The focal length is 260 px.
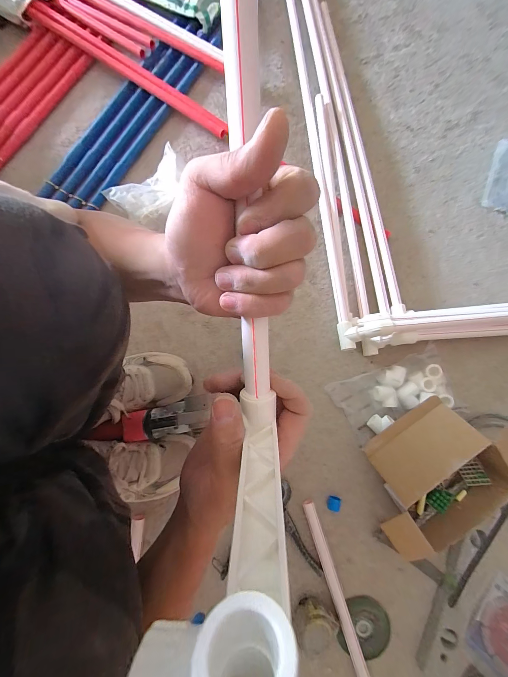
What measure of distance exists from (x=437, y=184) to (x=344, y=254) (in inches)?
11.67

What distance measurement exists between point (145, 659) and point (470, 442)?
0.51 m

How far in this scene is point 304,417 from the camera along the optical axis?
221mm

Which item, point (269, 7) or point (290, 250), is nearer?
point (290, 250)

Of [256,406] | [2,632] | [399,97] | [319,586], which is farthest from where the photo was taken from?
[399,97]

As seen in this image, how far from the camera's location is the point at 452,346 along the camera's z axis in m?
0.52

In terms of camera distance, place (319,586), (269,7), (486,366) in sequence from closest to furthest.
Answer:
(319,586)
(486,366)
(269,7)

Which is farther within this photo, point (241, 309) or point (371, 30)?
point (371, 30)

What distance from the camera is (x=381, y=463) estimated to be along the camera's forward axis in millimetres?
449

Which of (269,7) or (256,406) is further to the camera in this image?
(269,7)

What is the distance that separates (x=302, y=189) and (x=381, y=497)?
551 mm

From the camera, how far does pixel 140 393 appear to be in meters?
0.49

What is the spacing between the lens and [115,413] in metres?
0.46

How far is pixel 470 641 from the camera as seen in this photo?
421 mm

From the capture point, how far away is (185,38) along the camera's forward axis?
683mm

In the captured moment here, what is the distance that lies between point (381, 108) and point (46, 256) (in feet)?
2.93

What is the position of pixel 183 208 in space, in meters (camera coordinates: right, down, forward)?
(-0.042, -0.079, 0.164)

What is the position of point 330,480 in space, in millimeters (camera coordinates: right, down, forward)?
(150, 276, 502)

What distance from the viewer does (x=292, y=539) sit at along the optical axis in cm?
47.6

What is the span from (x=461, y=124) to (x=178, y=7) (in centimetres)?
80.0

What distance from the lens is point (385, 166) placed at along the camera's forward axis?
638mm

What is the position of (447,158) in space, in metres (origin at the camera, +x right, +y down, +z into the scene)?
(0.489, -0.453, 0.636)

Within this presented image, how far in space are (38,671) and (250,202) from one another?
9.37 inches
